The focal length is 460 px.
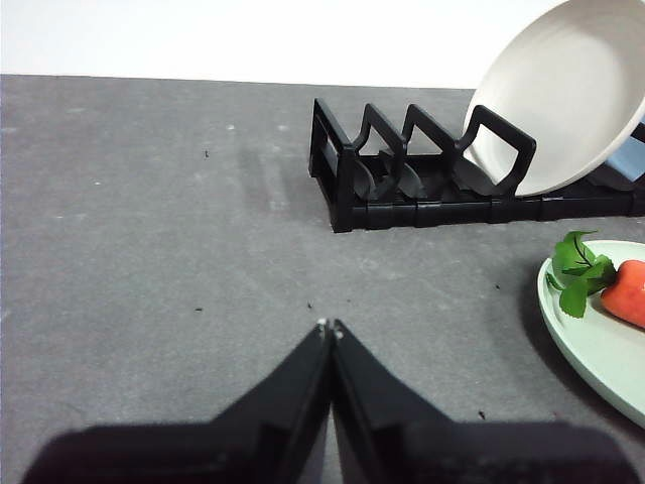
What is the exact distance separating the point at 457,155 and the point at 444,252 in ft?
0.477

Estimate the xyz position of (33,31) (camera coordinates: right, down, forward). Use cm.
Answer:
(-40.5, -28.9, 62.5)

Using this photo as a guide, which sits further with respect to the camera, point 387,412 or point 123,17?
point 123,17

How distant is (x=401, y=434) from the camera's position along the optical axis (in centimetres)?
5.7

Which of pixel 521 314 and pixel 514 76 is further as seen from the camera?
pixel 514 76

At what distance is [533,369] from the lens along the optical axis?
11.21 inches

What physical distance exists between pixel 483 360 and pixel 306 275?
0.133 meters

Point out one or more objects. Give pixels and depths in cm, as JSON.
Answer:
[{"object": "rack", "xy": [403, 192], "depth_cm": 41.7}]

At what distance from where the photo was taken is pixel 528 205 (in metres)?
0.426

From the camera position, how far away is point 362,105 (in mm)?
680

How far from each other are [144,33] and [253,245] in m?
0.466

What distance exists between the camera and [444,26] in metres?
0.743

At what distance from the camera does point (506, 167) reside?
47.9 centimetres

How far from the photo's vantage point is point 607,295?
0.323m

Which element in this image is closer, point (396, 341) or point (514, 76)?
point (396, 341)

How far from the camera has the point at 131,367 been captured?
257 millimetres

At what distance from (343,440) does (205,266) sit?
0.831ft

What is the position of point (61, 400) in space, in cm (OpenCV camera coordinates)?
(-13.7, 8.1, 23.6)
